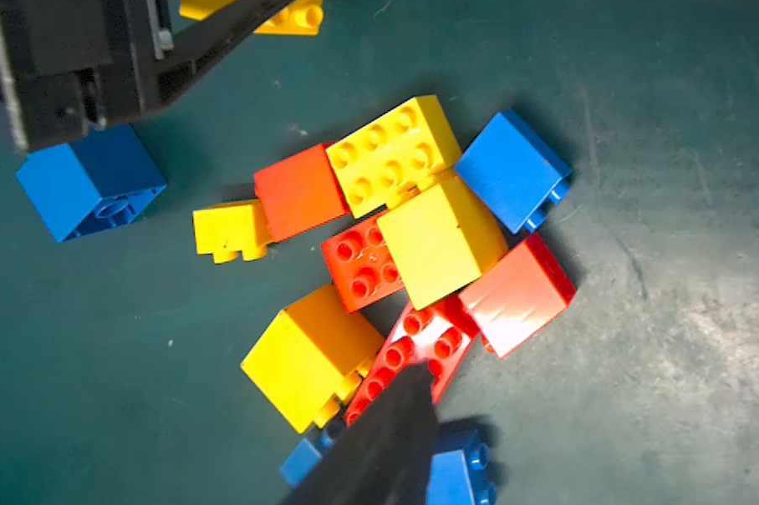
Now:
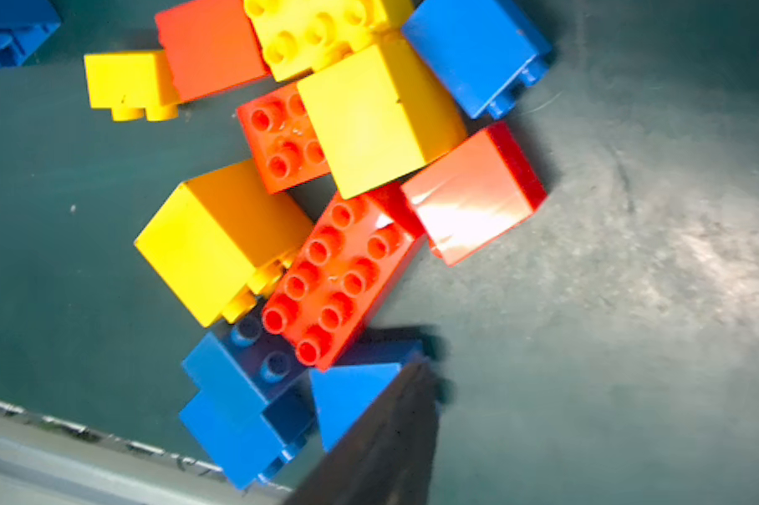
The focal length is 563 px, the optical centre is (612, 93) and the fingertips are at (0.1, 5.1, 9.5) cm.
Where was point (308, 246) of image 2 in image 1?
[384, 354]
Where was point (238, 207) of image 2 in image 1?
[326, 326]
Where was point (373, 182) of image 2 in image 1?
[440, 293]
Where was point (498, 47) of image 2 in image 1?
[531, 175]
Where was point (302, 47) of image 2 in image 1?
[376, 189]
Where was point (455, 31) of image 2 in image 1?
[495, 165]
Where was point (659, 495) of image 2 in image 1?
out of view
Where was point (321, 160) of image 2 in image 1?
[395, 280]
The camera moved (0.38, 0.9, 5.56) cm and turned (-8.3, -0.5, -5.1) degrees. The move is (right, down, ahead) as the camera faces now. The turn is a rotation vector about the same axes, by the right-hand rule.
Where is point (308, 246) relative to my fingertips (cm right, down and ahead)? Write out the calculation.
In image 1: (384, 354)
Lens distortion: small
Corrected for the turn = (384, 354) rotated by (8.3, 0.5, 5.1) degrees = (384, 240)
Shift in x = 384 - 308 = 76 px
Pixels from centre = 384 - 612 = -228 px
Depth = (focal length * move right - pixels from centre * move ahead) / shift = (563 * 0.38 - (-228) * 5.56) / 76 = (213.94 - (-1267.68)) / 76 = 1481.62 / 76 = 19.5 cm
Right of the camera ≈ -10.6 cm
Down from the camera ≈ 5.0 cm
From the fingertips = (right, down, depth) - fingertips = (-10.6, 5.0, 19.5) - (0.1, 5.1, 9.5) = (-10.7, -0.1, 10.0) cm
Would closing now pinch that exact spot? no
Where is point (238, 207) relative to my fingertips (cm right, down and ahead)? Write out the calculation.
In image 1: (326, 326)
Lens distortion: small
Corrected for the turn = (326, 326) rotated by (8.3, 0.5, 5.1) degrees = (329, 210)
Shift in x = 329 - 238 = 91 px
Pixels from centre = 329 - 612 = -283 px
Depth = (focal length * move right - pixels from centre * move ahead) / shift = (563 * 0.38 - (-283) * 5.56) / 91 = (213.94 - (-1573.48)) / 91 = 1787.42 / 91 = 19.6 cm
Right of the camera ≈ -13.1 cm
Down from the camera ≈ 3.7 cm
From the fingertips = (right, down, depth) - fingertips = (-13.1, 3.7, 19.6) - (0.1, 5.1, 9.5) = (-13.2, -1.4, 10.1) cm
Would closing now pinch that exact spot? no
